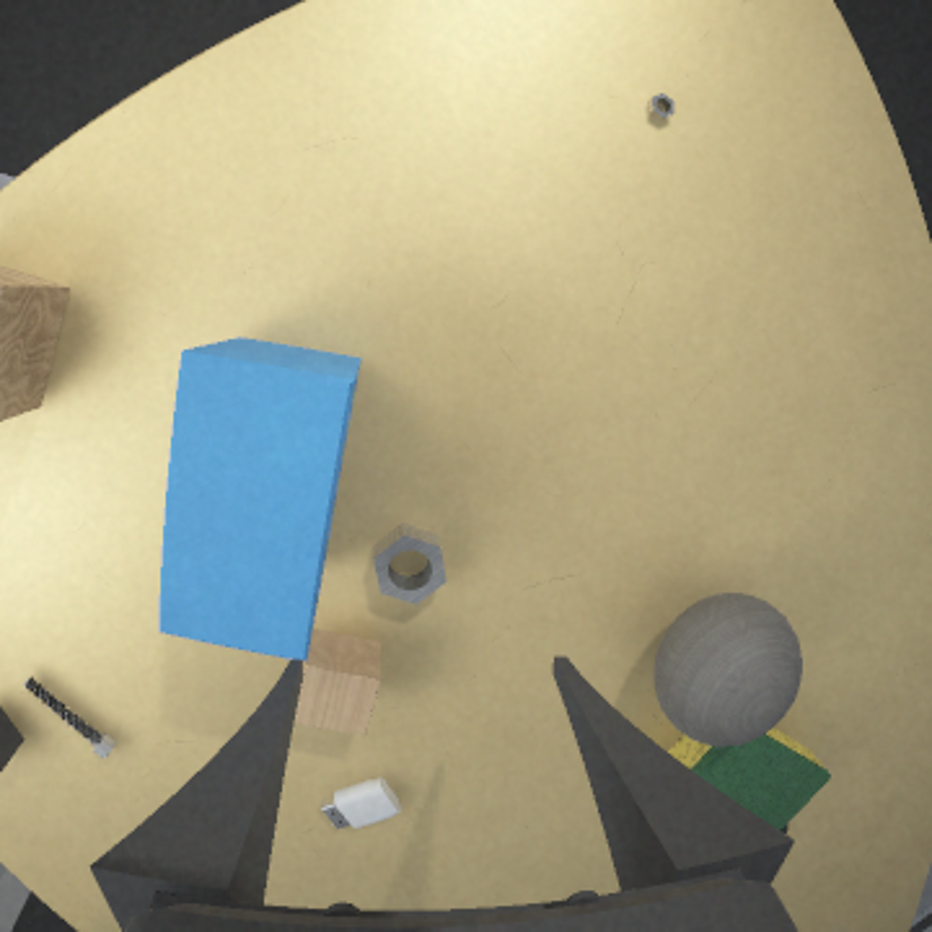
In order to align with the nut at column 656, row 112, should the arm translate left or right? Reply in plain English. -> To grasp the nut at column 656, row 112, the jaws have to slide right.
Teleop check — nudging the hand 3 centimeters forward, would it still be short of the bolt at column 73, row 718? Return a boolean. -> true
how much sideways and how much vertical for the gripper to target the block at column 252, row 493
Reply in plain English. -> Lining the jaws up with the block at column 252, row 493 requires a translation of 4.7 centimeters left and 4.8 centimeters up.
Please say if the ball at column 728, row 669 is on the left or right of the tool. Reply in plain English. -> The ball at column 728, row 669 is positioned to the gripper's right.
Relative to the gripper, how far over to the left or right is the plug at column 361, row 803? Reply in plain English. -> Taken left-right from the claw, the plug at column 361, row 803 is located 2.5 centimeters left.
